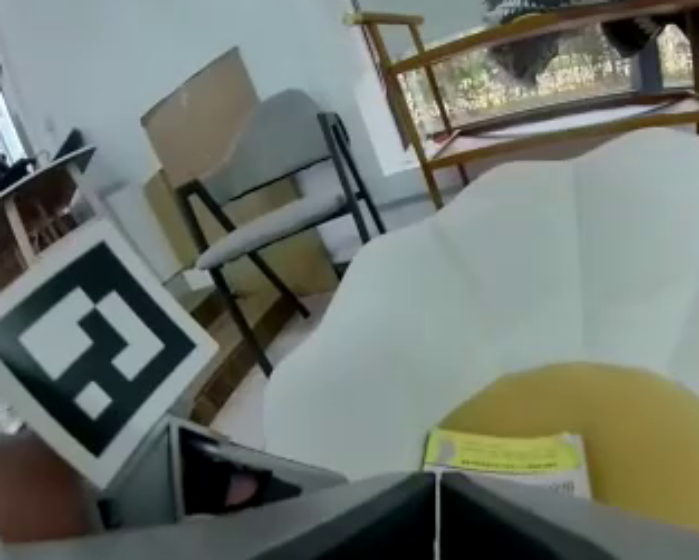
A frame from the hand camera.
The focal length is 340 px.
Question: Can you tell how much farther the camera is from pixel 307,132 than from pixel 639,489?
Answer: Approximately 33.6 in.

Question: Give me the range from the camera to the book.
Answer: I'd estimate 13.2 in.

